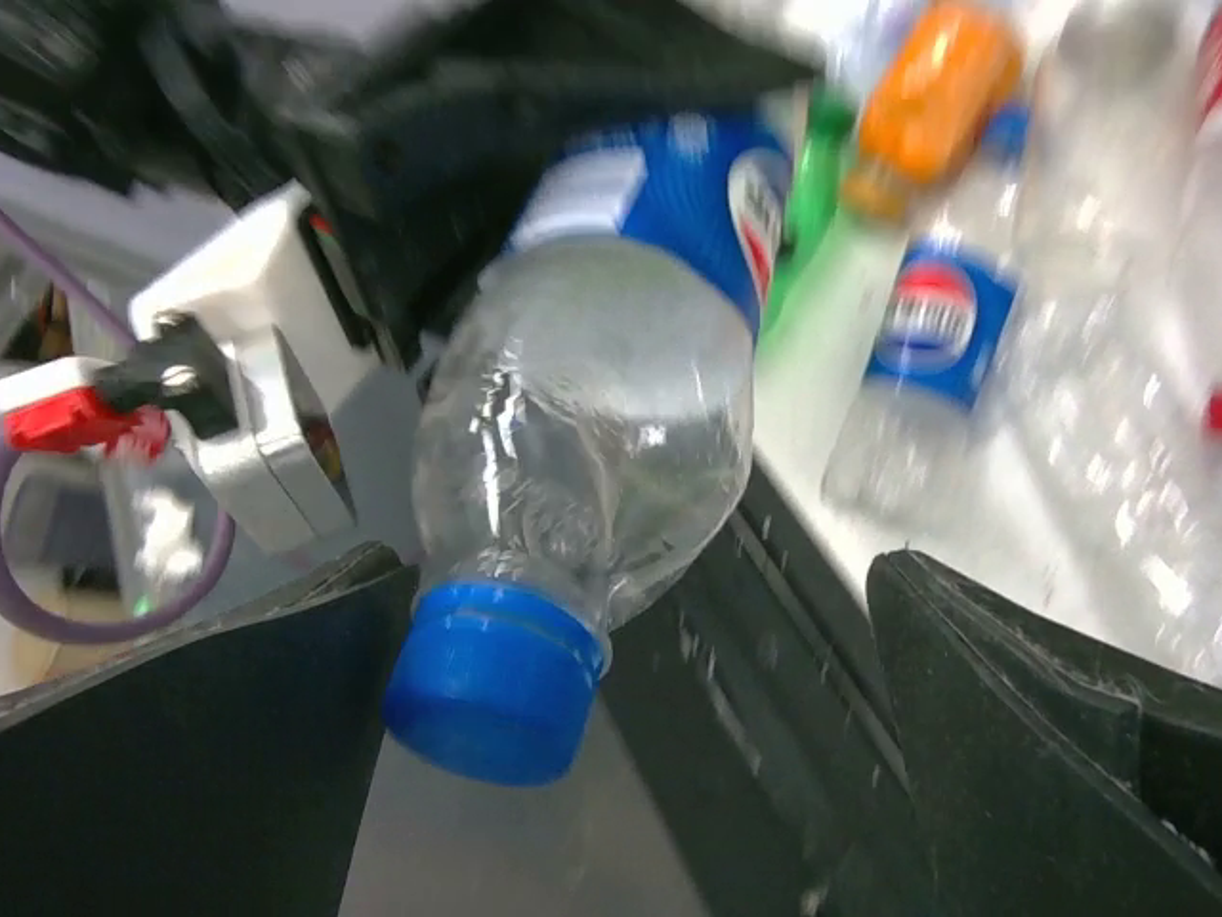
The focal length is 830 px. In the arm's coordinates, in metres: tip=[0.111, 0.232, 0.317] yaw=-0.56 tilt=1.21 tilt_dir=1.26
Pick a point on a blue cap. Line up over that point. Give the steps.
Blue cap: at (501, 663)
Spot straight below the gripper: (638, 559)
Gap right in the picture ≈ 0.001 m
Gap up in the picture ≈ -0.019 m
Picture right, in the arm's axes = (cos(yaw), sin(yaw)) = (cos(-0.56), sin(-0.56)) = (0.847, -0.531)
Picture up, in the arm's axes = (-sin(yaw), cos(yaw)) = (0.531, 0.847)
Move = gap right * picture right + gap up * picture up = 0.001 * (0.847, -0.531) + (-0.019) * (0.531, 0.847) = (-0.009, -0.017) m
Goal = tip + move = (0.111, 0.232) + (-0.009, -0.017) = (0.102, 0.215) m
Length of the move = sqrt((-0.009)^2 + (-0.017)^2) = 0.019 m
Lined up before the move (within 0.02 m)? 0.019 < 0.02, so yes
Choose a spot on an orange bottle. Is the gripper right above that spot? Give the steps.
Orange bottle: at (949, 81)
Spot straight below the gripper: (638, 559)
Gap right in the picture ≈ 0.015 m
Gap up in the picture ≈ 0.285 m
Picture right, in the arm's axes = (cos(yaw), sin(yaw)) = (cos(-0.56), sin(-0.56)) = (0.847, -0.531)
Picture up, in the arm's axes = (-sin(yaw), cos(yaw)) = (0.531, 0.847)
Move = gap right * picture right + gap up * picture up = 0.015 * (0.847, -0.531) + 0.285 * (0.531, 0.847) = (0.164, 0.233) m
Goal = tip + move = (0.111, 0.232) + (0.164, 0.233) = (0.275, 0.465) m
Length of the move = sqrt(0.164^2 + 0.233^2) = 0.285 m
Lined up (within 0.02 m)? 0.285 >= 0.02, so no
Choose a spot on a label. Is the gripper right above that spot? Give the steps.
Label: at (674, 182)
Spot straight below the gripper: (638, 559)
Gap right in the picture ≈ -0.002 m
Gap up in the picture ≈ 0.087 m
Picture right, in the arm's axes = (cos(yaw), sin(yaw)) = (cos(-0.56), sin(-0.56)) = (0.847, -0.531)
Picture up, in the arm's axes = (-sin(yaw), cos(yaw)) = (0.531, 0.847)
Move = gap right * picture right + gap up * picture up = -0.002 * (0.847, -0.531) + 0.087 * (0.531, 0.847) = (0.045, 0.075) m
Goal = tip + move = (0.111, 0.232) + (0.045, 0.075) = (0.156, 0.307) m
Length of the move = sqrt(0.045^2 + 0.075^2) = 0.087 m
Lined up (within 0.02 m)? 0.087 >= 0.02, so no
